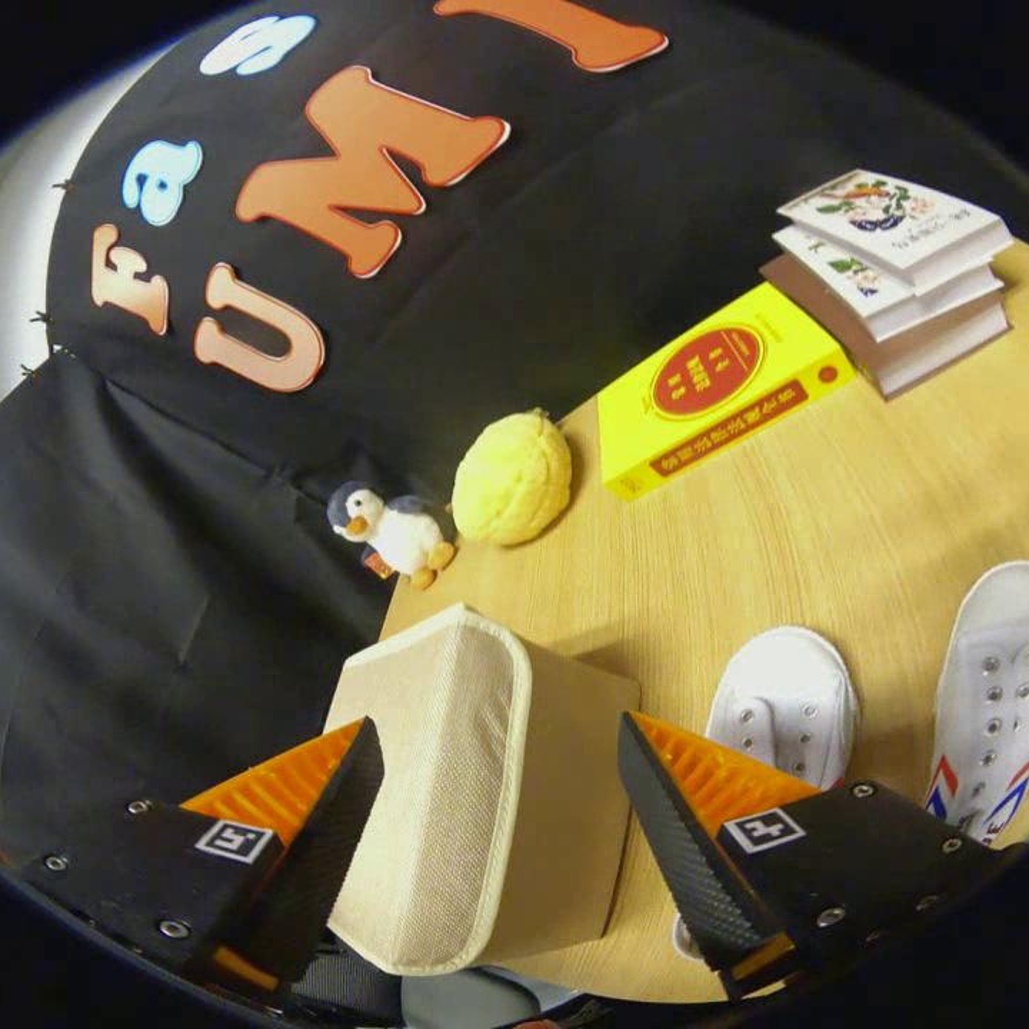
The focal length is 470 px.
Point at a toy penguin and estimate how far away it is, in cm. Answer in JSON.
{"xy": [393, 526], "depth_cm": 72.0}
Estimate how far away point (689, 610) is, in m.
0.339
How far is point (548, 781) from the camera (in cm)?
21.8
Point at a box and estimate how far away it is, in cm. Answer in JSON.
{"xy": [482, 876], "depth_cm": 16.3}
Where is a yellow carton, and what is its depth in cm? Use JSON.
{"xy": [755, 362], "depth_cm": 36.1}
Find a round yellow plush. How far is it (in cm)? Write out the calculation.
Location: (513, 469)
Edges: (455, 477), (569, 477)
Size in the image = 569 − 455 = 114 px
Real size ≈ 13.3 cm
Depth = focal length × real size ÷ size in the image = 470 × 13.3 ÷ 114 = 54.8 cm
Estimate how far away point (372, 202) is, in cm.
49.9
